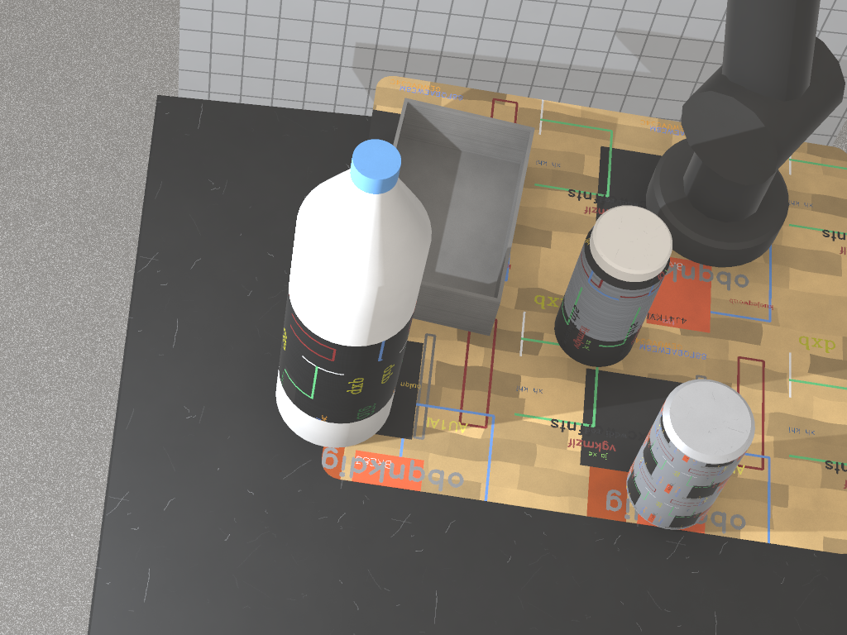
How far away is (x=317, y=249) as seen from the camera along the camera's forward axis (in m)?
1.157

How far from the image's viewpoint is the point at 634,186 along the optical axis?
59.58 inches

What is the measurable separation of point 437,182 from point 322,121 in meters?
0.110

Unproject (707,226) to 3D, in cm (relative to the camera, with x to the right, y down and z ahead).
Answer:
(22.7, -7.2, 145.9)

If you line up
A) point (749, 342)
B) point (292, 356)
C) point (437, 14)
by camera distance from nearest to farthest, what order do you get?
point (292, 356)
point (749, 342)
point (437, 14)

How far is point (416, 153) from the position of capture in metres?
1.498

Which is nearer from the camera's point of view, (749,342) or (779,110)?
(779,110)

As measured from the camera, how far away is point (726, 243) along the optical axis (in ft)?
4.770

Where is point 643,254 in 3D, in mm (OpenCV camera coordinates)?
(158, -45, 1308)

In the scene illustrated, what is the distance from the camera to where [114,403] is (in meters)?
2.398

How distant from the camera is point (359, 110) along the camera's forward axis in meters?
2.058

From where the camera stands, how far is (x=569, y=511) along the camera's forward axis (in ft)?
4.450

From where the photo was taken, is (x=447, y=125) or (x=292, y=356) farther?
(x=447, y=125)

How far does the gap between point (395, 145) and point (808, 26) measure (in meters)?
0.337

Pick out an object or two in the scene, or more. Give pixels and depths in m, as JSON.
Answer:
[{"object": "jar", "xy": [613, 285], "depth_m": 1.315}, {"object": "bottle", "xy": [351, 299], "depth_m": 1.173}]

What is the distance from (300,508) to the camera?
4.366 feet

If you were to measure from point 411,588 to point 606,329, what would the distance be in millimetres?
242

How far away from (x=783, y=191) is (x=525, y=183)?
0.688ft
